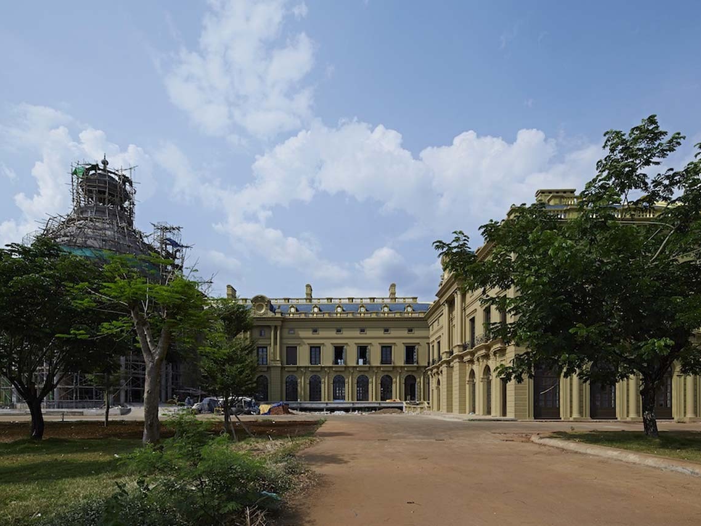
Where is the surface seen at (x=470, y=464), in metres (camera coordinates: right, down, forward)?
(2.99, 4.99, 13.36)

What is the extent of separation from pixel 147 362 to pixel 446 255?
36.8ft

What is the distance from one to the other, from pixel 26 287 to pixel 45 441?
561 cm

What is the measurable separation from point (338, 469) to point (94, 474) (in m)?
5.32

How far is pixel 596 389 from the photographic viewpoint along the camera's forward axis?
33.8 meters

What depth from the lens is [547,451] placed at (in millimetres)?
16252

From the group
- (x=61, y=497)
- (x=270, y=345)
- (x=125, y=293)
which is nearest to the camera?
(x=61, y=497)

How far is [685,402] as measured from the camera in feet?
115

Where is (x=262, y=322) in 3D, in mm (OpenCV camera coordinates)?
(-11590, 7853, 71462)

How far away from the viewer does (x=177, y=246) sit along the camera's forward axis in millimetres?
61682

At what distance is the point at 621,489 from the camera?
389 inches

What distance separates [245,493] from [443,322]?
1901 inches

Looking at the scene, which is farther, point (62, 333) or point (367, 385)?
point (367, 385)

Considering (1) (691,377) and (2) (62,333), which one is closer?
(2) (62,333)

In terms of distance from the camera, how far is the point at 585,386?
110ft

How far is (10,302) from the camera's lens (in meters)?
19.6

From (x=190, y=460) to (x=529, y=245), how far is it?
44.9 feet

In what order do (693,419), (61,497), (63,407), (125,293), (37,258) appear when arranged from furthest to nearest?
1. (63,407)
2. (693,419)
3. (37,258)
4. (125,293)
5. (61,497)

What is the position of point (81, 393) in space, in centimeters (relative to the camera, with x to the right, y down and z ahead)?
(-2623, 1274, 5266)

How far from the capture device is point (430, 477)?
11.3 m

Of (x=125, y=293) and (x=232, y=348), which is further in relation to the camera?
(x=232, y=348)

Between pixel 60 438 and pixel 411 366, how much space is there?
5414cm

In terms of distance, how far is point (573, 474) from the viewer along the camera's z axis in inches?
459
